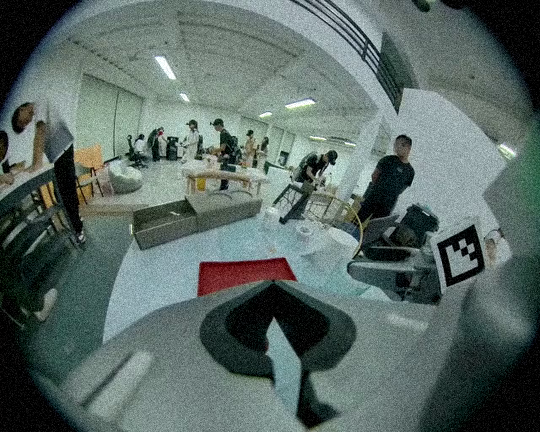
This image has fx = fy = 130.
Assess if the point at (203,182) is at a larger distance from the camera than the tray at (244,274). yes
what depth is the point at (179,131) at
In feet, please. 11.7 feet
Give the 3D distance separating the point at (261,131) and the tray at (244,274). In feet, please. 19.7 feet
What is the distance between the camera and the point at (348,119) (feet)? 8.1 feet
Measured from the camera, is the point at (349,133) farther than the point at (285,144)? no
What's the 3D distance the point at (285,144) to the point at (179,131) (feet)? 14.2 feet
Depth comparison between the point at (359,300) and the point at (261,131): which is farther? the point at (261,131)
